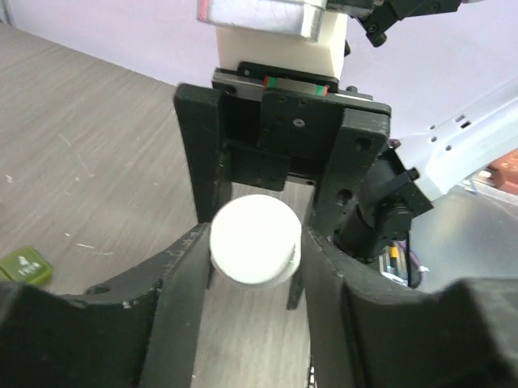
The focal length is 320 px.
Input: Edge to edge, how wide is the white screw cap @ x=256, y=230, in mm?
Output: ~39 mm
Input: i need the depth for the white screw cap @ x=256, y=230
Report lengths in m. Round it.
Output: ~0.13 m
